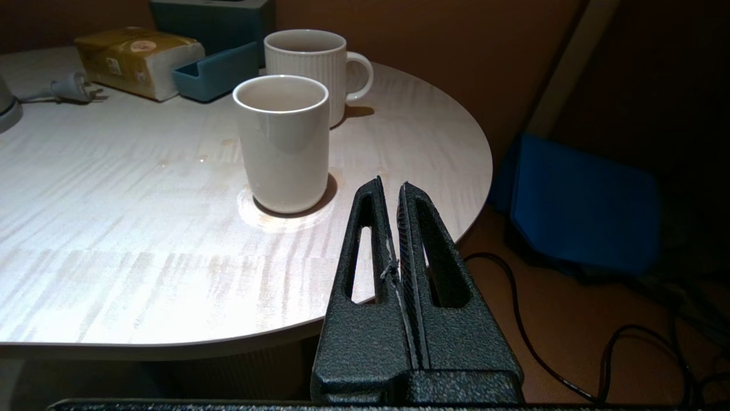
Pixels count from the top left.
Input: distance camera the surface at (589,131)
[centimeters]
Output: around 75.2 cm
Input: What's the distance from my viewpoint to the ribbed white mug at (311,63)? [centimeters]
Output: around 38.6 cm
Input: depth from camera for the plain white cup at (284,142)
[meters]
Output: around 0.266 m
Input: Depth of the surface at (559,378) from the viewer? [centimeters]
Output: around 54.5 cm
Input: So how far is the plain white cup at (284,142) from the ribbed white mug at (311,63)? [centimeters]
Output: around 15.9 cm
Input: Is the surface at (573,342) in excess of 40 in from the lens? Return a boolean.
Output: false
